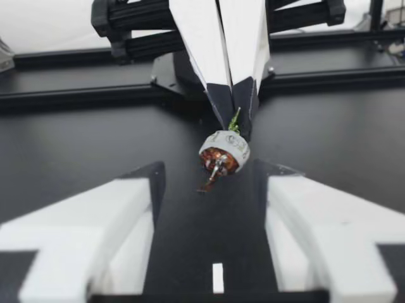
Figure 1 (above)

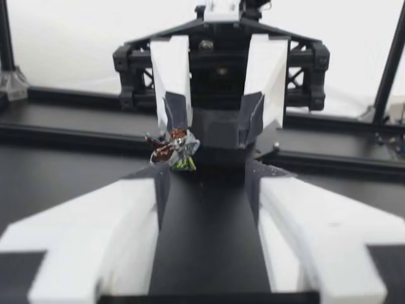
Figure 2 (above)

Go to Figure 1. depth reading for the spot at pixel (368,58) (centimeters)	69.9
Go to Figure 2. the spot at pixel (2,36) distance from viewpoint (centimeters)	77.1
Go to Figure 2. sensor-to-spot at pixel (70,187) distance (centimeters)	56.1
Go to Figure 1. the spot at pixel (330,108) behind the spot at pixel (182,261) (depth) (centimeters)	19.1
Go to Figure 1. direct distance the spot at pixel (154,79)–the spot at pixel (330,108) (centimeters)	27.6
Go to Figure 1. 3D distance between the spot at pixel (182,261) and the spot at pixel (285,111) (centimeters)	28.6
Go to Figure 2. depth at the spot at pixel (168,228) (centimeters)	50.3
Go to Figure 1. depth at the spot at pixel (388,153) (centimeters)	49.2
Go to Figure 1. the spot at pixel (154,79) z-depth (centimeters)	64.6
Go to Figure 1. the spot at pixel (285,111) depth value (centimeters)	58.3
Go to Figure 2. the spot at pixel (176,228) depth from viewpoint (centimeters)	50.6
